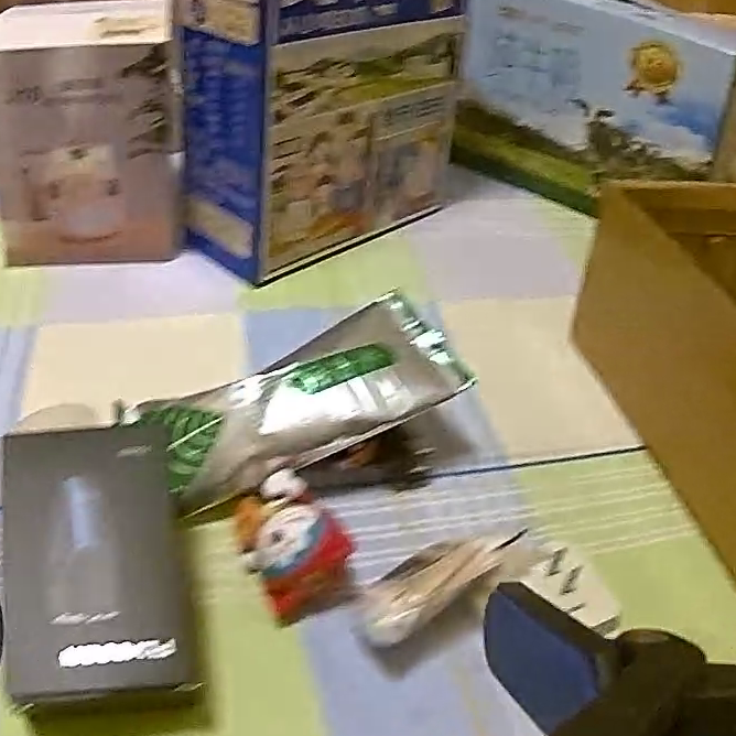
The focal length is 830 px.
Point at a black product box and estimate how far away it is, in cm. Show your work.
Pixel: (93, 558)
Opposite edges: (2, 574), (180, 562)
Size in the image = √((180 - 2)² + (574 - 562)²) = 178 px
Physical size ≈ 7.5 cm
Depth = focal length × physical size / size in the image = 830 × 7.5 / 178 = 35.0 cm
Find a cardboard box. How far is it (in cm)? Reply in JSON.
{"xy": [320, 6], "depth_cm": 49.6}
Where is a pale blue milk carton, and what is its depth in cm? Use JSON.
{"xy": [588, 85], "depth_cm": 66.3}
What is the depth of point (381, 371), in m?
0.438
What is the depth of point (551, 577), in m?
0.369
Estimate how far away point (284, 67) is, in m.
0.506
